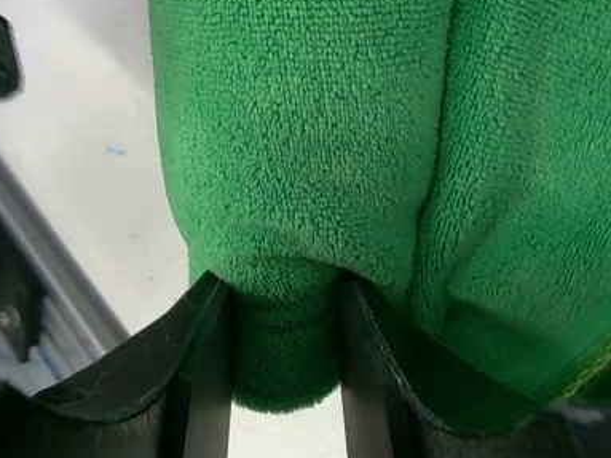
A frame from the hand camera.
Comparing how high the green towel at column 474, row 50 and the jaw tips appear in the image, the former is higher.
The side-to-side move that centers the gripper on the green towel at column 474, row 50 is 1.4 in to the right.
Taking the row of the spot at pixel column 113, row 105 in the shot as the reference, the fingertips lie below it.
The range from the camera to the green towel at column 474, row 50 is 4.7 in.
